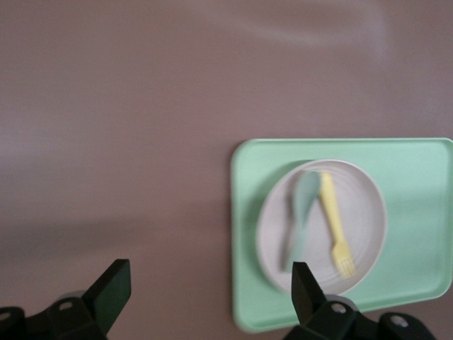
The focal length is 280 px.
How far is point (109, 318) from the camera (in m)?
0.12
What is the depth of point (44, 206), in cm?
30.8
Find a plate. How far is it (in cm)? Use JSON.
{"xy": [359, 196], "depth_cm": 39.9}
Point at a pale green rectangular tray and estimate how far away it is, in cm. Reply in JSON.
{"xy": [411, 169], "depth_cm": 42.7}
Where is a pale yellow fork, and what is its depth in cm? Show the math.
Location: (342, 256)
Edge pixels: (321, 174), (347, 277)
Apparent size = √((347 - 321)² + (277 - 174)²) = 106 px
Real size ≈ 15.7 cm
Distance from the camera = focal length × real size / apparent size = 280 × 15.7 / 106 = 41.5 cm
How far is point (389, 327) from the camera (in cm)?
9.4
